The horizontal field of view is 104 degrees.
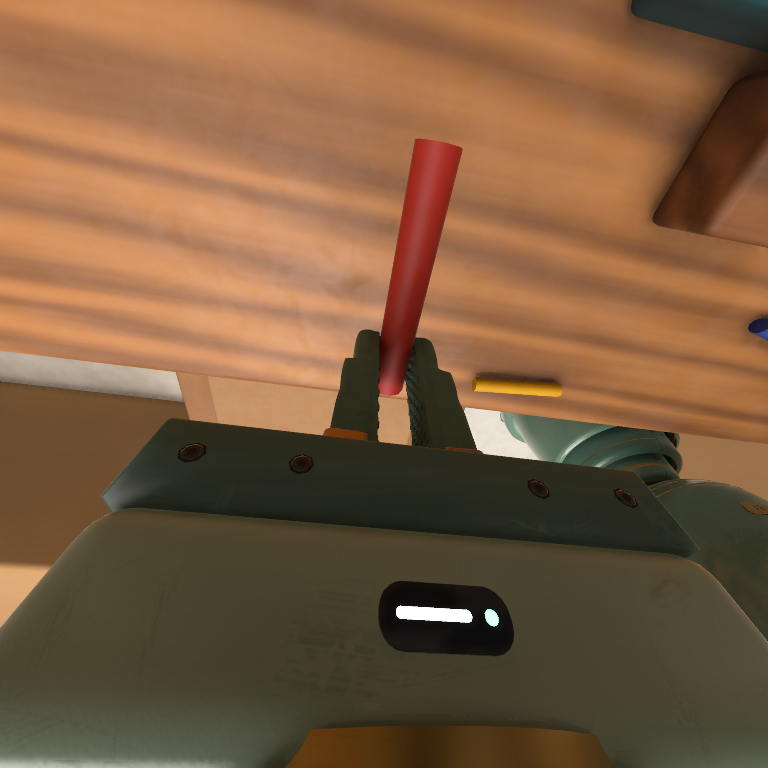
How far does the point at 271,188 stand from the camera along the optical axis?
0.24 metres

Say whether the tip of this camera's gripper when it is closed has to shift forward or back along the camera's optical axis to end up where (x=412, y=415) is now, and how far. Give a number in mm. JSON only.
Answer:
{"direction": "back", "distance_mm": 32}

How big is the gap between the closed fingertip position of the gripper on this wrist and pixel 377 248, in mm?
151

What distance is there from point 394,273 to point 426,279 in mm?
13

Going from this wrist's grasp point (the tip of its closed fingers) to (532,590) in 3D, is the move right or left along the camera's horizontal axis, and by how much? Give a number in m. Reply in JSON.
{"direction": "right", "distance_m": 0.019}

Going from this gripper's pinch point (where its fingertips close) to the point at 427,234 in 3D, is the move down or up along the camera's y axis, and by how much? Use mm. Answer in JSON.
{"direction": "up", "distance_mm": 37}

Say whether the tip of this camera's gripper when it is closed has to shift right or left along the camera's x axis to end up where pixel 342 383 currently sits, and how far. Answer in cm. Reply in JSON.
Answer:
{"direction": "left", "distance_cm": 1.9}

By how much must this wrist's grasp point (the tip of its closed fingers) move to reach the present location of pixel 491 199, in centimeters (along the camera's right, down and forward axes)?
(8.3, -13.3, 8.9)

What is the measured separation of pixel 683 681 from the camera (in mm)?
40

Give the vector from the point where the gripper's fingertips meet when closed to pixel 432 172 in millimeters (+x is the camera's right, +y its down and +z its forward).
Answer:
(11, -51, -56)

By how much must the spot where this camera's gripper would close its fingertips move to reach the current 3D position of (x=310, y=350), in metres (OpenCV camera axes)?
(-0.084, -0.019, 0.169)

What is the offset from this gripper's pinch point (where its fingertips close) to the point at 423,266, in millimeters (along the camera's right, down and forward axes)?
(11, -28, -39)

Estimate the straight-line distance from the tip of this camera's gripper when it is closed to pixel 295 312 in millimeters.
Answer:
180

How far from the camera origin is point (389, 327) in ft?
0.42

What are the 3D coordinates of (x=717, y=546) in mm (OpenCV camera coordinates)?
(513, 250, 456)

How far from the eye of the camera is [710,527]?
1.584 ft

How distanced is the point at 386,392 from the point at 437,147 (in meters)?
0.10

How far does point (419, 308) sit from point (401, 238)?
0.091 feet

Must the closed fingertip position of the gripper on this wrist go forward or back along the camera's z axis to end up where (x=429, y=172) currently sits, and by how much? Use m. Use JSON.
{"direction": "back", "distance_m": 0.056}

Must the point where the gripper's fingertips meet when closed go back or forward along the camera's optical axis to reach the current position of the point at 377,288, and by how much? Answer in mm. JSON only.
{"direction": "forward", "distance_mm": 131}
